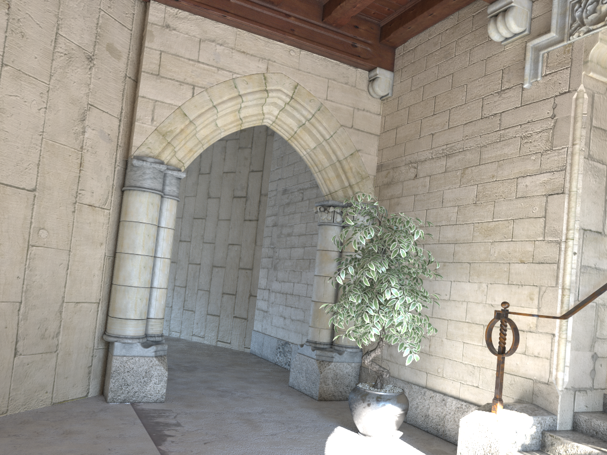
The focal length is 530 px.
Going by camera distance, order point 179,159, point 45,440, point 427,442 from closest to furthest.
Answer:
point 45,440 < point 427,442 < point 179,159

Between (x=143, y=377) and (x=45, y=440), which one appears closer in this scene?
(x=45, y=440)

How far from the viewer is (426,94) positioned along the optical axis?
4.26 metres

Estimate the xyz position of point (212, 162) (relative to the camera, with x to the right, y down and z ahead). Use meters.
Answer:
(-1.33, -1.31, 7.69)

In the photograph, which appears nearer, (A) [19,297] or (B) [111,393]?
(A) [19,297]

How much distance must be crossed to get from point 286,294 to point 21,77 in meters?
3.73

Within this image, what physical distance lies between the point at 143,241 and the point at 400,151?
224 cm

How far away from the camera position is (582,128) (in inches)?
119

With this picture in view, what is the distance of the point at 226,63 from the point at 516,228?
2.51 metres

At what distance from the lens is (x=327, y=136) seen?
14.9 ft

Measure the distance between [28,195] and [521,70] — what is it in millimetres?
3202

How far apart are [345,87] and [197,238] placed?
3.82 m

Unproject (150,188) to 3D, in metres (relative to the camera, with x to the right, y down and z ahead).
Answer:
(-1.11, -0.46, 3.81)

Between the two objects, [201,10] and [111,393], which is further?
[201,10]

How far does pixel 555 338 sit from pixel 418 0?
2.82 meters

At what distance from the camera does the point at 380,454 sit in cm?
315

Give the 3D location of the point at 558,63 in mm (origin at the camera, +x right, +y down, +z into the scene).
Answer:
(1533, -1138, 3161)

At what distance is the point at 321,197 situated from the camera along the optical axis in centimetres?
566

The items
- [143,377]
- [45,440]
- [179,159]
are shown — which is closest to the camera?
[45,440]

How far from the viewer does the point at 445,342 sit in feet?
12.2

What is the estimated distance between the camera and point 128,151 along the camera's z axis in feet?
13.0

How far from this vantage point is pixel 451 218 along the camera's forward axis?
12.5ft

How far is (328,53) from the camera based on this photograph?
447cm
